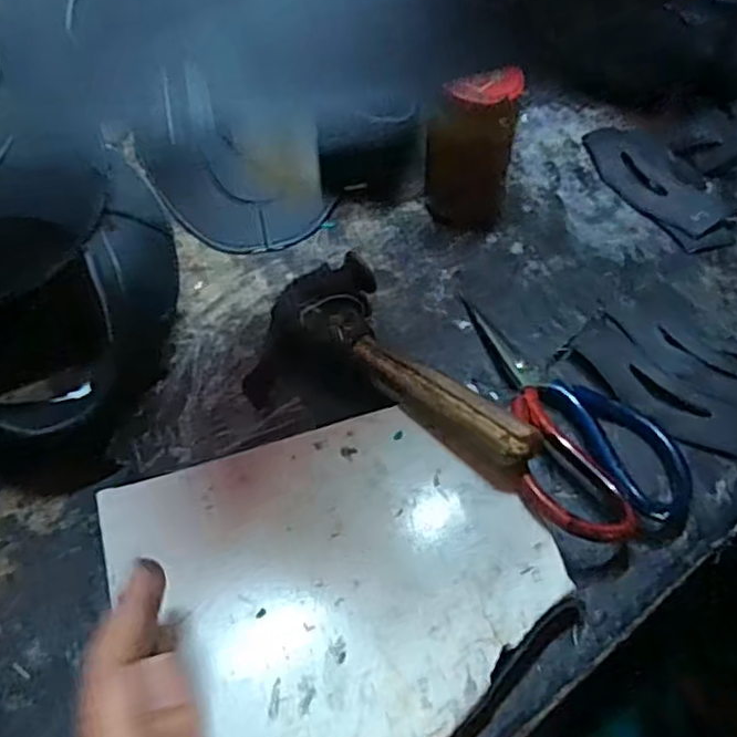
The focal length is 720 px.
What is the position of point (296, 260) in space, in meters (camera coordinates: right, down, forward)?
(-0.052, -0.078, 0.520)

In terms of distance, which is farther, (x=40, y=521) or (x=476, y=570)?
(x=40, y=521)

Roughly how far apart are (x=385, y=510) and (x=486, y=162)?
0.919ft

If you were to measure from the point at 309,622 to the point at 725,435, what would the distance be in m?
0.265

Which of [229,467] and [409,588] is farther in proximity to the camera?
[229,467]

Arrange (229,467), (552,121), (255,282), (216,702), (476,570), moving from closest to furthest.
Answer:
(216,702) < (476,570) < (229,467) < (255,282) < (552,121)

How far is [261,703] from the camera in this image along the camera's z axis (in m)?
0.330

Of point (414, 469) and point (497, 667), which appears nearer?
point (497, 667)

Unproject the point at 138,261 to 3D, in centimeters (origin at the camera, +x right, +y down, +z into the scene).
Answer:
(-13.7, -6.4, 43.4)

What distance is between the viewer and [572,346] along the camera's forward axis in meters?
0.460

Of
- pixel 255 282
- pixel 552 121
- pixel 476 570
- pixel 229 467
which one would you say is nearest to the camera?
pixel 476 570

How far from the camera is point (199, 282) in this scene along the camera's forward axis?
50.8cm

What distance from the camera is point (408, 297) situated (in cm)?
49.5

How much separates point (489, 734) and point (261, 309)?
296 millimetres

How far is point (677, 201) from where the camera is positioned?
530 millimetres

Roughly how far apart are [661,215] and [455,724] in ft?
1.274

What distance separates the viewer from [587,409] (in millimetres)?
430

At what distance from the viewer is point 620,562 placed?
0.384m

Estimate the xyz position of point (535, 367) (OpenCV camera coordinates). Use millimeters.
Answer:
(108, 0, 456)

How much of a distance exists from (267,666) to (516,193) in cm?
38.6

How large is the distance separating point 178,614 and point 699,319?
14.66 inches

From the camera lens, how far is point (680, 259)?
50.9 centimetres

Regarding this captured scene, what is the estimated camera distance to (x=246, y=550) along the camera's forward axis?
37.3cm
